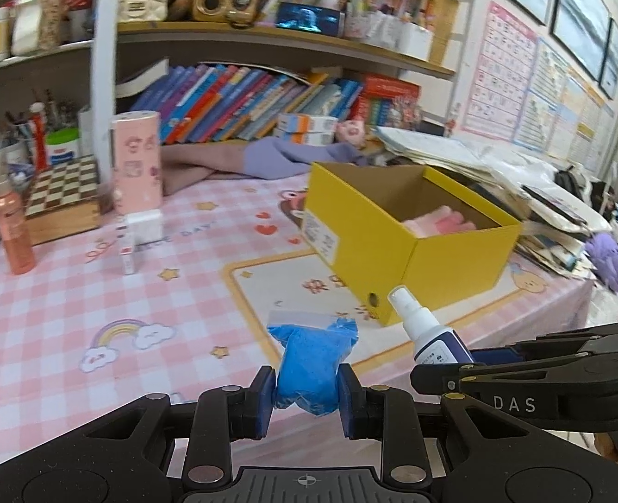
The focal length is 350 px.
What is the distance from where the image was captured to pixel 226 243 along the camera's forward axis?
49.1cm

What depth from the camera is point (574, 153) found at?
2124 millimetres

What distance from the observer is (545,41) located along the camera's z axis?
1358mm

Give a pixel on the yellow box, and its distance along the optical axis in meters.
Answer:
(456, 257), 0.377 meters

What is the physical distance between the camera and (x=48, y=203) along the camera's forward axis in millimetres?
438

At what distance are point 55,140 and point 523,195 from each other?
100.5 cm

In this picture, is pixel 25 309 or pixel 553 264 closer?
pixel 25 309

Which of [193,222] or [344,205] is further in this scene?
[193,222]

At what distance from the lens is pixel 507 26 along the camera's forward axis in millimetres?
1216

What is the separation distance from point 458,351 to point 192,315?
27.3cm

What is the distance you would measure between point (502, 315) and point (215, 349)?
0.395 meters

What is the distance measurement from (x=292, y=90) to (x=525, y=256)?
0.674 meters

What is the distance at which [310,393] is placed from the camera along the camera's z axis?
0.424 feet

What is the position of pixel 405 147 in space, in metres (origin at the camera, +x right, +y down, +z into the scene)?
(0.211, -0.232, 0.720)

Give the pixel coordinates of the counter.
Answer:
(76, 303)

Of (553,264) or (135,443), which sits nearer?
(135,443)

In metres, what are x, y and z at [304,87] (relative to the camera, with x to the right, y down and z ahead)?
(-0.012, -0.426, 0.827)

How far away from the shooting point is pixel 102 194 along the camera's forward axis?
1.664 feet

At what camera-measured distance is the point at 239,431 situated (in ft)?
0.299

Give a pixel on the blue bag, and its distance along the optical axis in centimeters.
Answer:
(308,368), 13.7 centimeters

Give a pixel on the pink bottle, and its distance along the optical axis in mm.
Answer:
(14,229), 329 mm
